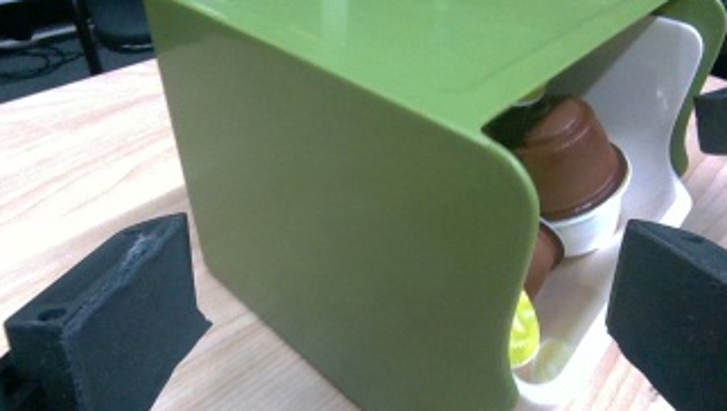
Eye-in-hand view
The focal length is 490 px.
**Question:** How much distance separates the camera from the surface at (579, 263)?
**Answer:** 202 mm

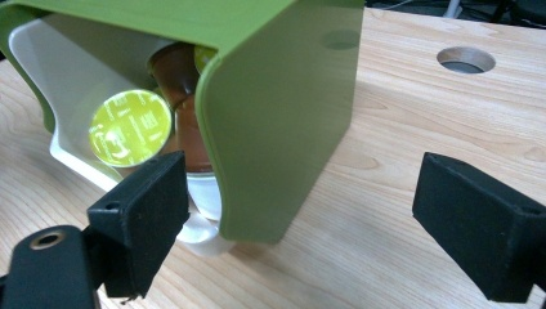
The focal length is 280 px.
**Question:** How much distance separates the camera from the surface at (67, 216)?
**Answer:** 206 mm

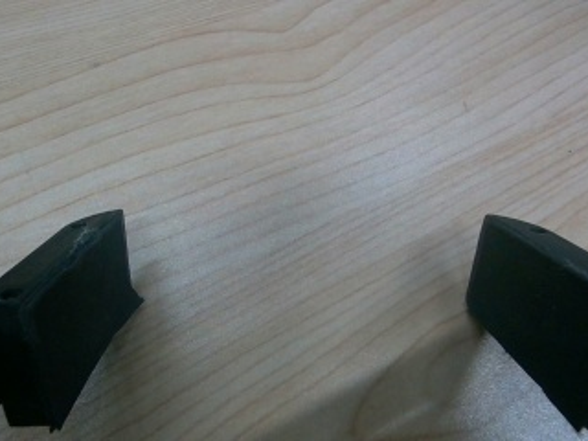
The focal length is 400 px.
**Question:** How much distance separates the camera from the surface at (554, 203)?
**Answer:** 117 mm

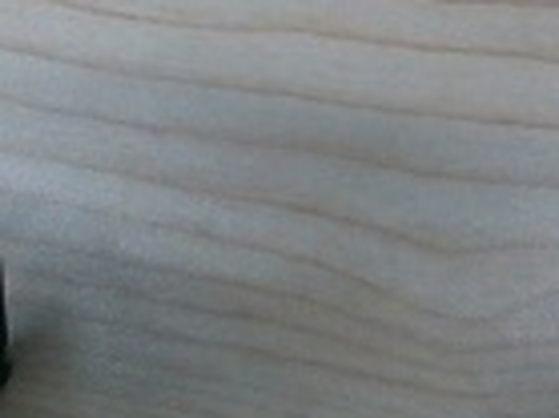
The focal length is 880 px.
**Question:** How much distance separates the camera from the surface at (106, 227)?
**Answer:** 109 mm

